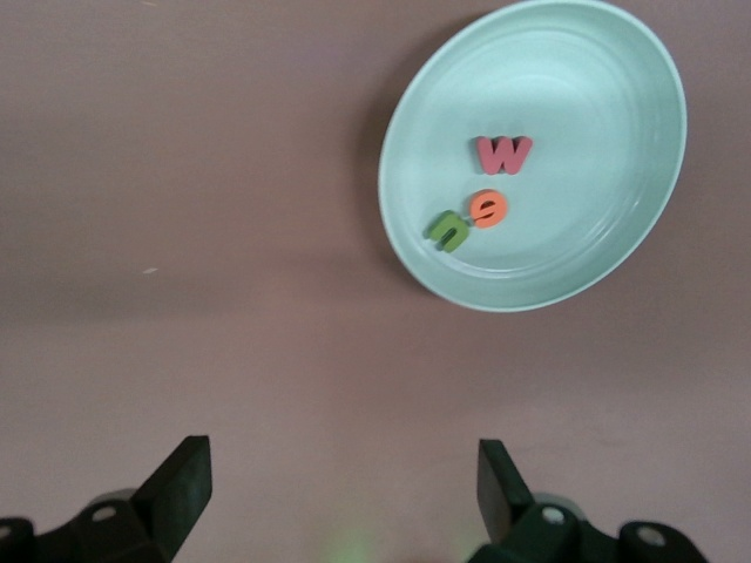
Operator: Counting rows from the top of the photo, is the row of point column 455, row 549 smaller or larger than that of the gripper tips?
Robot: The row number is larger for point column 455, row 549.
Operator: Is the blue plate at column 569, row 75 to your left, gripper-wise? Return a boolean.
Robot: false
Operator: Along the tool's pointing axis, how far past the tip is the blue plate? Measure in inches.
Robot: Roughly 5.3 in.
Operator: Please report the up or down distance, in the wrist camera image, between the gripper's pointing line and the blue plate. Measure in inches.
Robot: I'd say 6.8 in up.
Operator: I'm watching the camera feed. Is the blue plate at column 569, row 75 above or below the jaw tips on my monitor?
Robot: The blue plate at column 569, row 75 appears above the jaw tips in the camera image.
